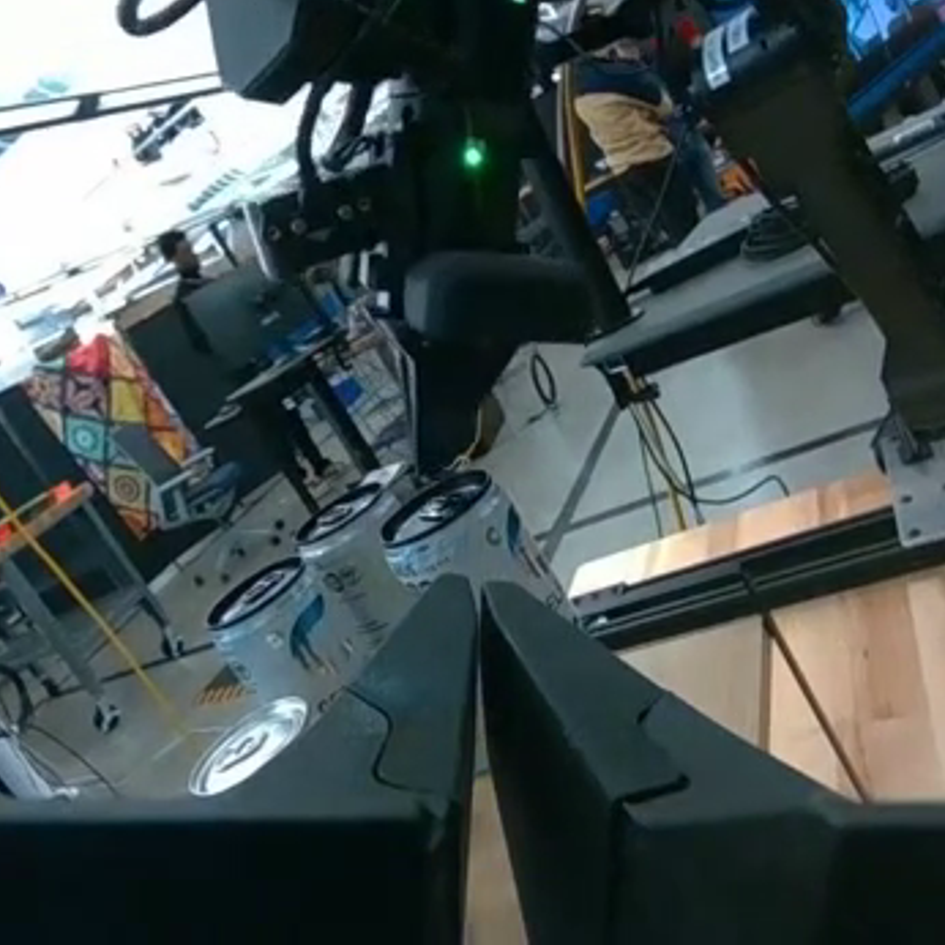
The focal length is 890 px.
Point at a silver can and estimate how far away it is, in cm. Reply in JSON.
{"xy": [274, 621], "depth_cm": 38.2}
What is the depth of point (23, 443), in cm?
457.0
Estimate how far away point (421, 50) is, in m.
0.320
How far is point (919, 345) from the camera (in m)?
0.571
